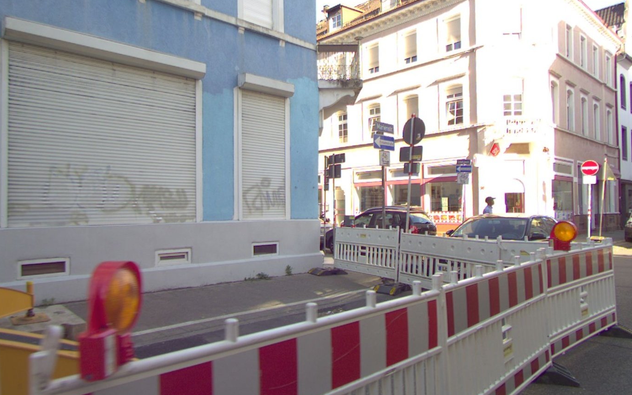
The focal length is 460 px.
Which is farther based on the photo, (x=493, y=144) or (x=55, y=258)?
(x=493, y=144)

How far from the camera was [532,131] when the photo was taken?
2122 centimetres

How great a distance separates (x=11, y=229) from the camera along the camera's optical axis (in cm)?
609

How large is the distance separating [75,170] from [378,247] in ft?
19.1

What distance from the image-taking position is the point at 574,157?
24.7 meters

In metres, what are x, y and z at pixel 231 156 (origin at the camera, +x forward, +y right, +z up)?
(9.06, -1.70, 0.78)

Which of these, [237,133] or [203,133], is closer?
[203,133]

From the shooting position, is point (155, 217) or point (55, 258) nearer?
point (55, 258)

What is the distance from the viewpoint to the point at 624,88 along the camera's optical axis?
32.8m

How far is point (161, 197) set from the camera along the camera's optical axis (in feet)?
25.8

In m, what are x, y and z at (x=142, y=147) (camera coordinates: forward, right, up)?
(7.63, -3.01, 0.83)

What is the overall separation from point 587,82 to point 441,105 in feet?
30.6

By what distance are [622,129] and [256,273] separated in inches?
1213

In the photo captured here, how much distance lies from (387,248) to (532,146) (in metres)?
15.4

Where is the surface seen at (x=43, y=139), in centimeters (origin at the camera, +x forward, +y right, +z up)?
(645, -409, 84)

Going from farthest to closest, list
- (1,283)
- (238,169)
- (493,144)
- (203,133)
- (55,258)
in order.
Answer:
(493,144), (238,169), (203,133), (55,258), (1,283)

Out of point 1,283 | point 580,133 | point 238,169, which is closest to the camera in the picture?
point 1,283

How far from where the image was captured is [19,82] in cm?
620

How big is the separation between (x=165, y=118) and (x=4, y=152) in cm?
266

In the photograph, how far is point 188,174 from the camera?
27.1ft

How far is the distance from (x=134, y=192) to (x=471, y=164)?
15593 millimetres

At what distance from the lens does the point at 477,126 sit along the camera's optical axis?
73.1 ft

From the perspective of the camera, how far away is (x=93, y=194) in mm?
6986
